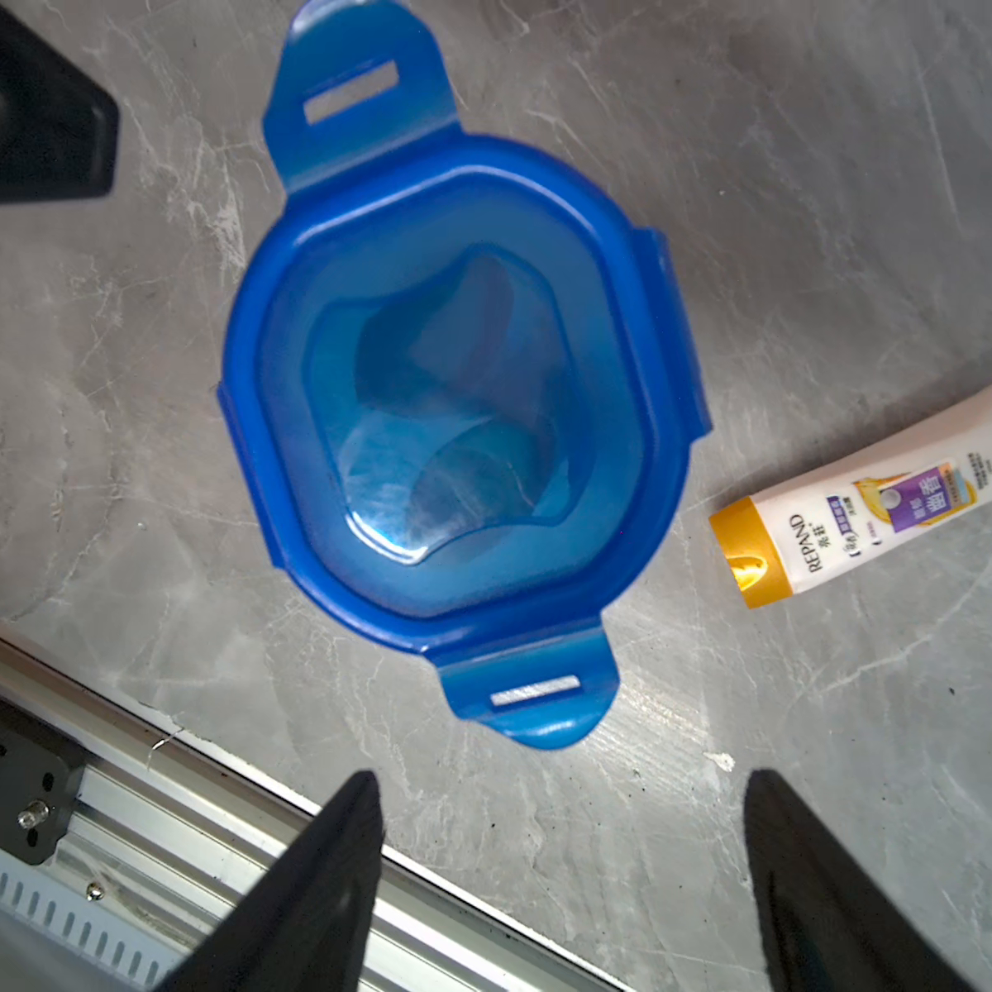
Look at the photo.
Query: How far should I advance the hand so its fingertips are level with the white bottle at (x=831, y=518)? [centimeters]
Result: 12.0 cm
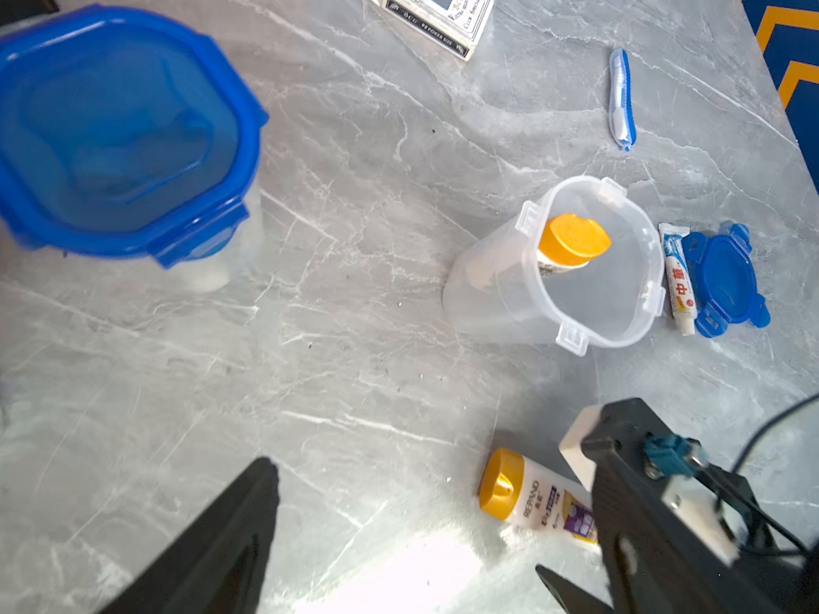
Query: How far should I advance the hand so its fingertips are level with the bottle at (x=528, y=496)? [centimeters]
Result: 11.5 cm
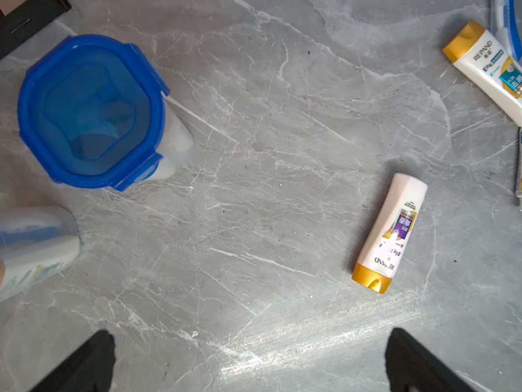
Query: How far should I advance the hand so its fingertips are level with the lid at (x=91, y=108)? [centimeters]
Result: 10.8 cm
